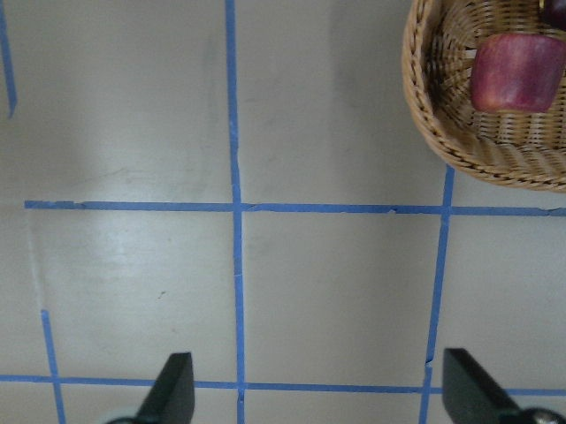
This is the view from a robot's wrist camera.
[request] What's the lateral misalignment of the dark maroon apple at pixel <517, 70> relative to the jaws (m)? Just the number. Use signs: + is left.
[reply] -0.184
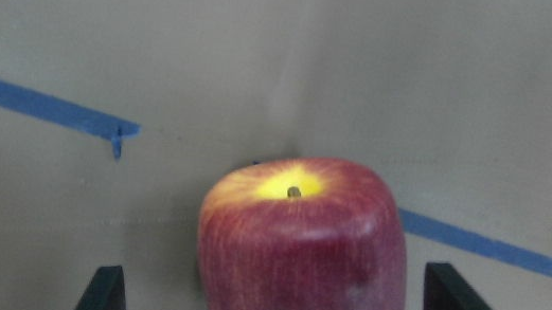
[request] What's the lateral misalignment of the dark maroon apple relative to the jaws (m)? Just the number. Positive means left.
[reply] -0.009
